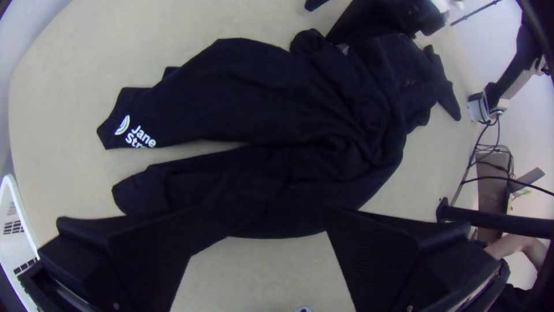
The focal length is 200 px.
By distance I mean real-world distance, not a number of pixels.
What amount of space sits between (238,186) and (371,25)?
0.16 m

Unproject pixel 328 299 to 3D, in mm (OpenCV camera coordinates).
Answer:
(85, 182, 204)

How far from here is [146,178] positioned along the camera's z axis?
15.0 cm

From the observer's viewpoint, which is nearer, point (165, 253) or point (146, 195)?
point (165, 253)

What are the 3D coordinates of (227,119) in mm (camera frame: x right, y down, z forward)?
(-30, -34, 164)

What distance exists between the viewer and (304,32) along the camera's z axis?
0.585 feet

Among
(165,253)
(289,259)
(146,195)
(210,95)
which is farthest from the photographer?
(289,259)

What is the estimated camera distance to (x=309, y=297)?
20.0 centimetres

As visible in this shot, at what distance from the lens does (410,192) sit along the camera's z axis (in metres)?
0.23

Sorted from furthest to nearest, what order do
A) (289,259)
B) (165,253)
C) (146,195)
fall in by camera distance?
(289,259) > (146,195) > (165,253)

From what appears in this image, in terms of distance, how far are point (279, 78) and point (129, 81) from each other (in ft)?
0.53

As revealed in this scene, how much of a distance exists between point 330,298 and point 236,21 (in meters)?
0.37

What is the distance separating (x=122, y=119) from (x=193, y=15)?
149 millimetres

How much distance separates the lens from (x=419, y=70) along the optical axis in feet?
0.72

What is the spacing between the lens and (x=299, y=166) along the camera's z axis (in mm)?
159

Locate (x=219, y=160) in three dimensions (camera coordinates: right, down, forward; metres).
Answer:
(-0.040, 0.000, 0.178)

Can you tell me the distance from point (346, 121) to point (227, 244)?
16.3 cm

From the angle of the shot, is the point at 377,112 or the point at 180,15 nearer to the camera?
the point at 377,112

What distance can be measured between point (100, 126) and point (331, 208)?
228mm

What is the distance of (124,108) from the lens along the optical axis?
0.520 feet

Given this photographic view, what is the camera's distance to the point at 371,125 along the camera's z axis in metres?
0.16

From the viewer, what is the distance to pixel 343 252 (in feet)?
0.27

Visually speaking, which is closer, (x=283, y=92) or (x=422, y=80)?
(x=283, y=92)
